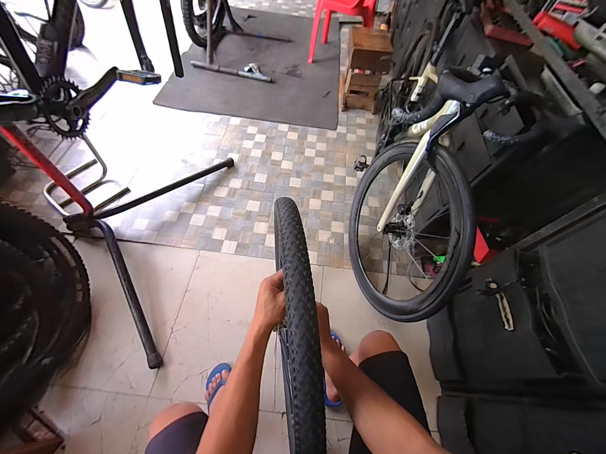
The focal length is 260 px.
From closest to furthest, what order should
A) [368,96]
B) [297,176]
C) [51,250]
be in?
[51,250]
[297,176]
[368,96]

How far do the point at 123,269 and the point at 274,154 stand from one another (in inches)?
37.25

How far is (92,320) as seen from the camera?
40.24 inches

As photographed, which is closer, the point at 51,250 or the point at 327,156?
the point at 51,250

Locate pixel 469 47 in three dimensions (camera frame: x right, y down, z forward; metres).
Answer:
(0.666, -0.721, 1.022)

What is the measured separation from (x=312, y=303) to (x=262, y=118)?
5.002 feet

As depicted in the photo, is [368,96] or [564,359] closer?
[564,359]

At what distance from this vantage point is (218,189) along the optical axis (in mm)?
1379

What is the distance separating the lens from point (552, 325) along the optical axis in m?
0.571

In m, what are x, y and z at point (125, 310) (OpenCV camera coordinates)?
(-0.711, 0.335, 1.021)

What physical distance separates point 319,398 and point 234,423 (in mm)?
134

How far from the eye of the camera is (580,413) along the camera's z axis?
50.4 centimetres

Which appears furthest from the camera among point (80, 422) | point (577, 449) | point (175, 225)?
point (175, 225)

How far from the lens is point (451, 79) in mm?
528

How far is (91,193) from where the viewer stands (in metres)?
1.326

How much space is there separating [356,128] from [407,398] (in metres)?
1.523

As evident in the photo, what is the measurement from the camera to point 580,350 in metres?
0.512

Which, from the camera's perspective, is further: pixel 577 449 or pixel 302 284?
pixel 577 449

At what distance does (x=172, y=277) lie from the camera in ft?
3.751

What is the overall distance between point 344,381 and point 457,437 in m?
0.605

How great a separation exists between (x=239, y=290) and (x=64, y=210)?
97.6cm

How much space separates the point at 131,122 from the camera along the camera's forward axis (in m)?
1.585

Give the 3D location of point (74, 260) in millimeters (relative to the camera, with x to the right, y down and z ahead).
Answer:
(-916, 135, 1025)
